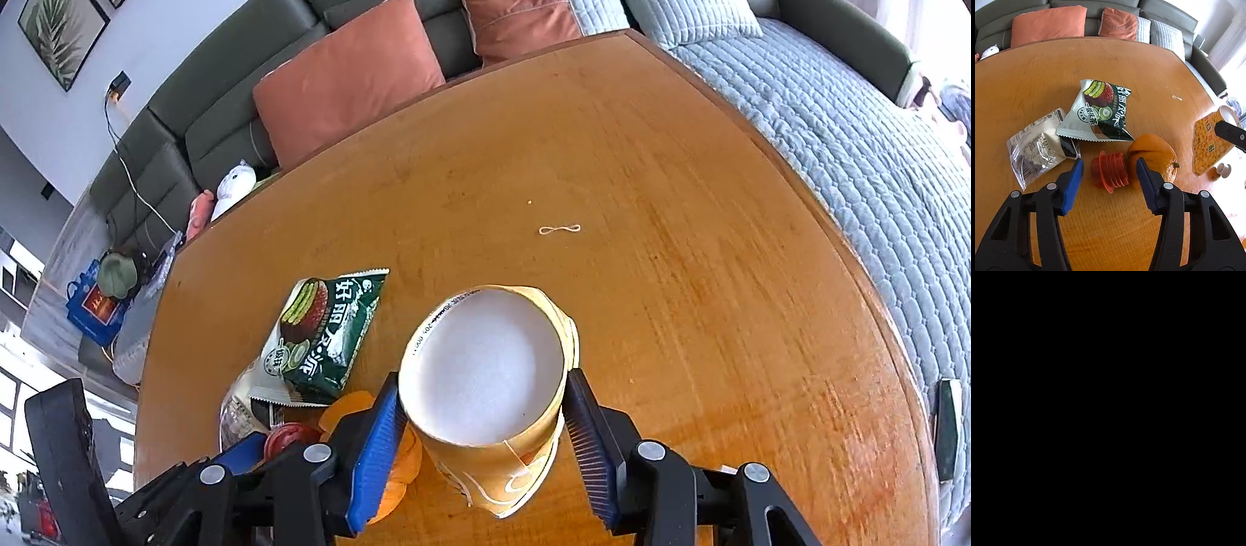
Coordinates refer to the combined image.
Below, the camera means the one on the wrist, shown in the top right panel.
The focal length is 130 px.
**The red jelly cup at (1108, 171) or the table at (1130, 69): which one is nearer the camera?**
red jelly cup

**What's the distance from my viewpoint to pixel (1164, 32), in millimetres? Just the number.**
754

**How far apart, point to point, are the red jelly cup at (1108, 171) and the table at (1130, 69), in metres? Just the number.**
0.232

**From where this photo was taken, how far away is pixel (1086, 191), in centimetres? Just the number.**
13.6

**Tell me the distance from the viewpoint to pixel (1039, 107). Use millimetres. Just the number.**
169

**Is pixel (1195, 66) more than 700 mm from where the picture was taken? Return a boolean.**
True

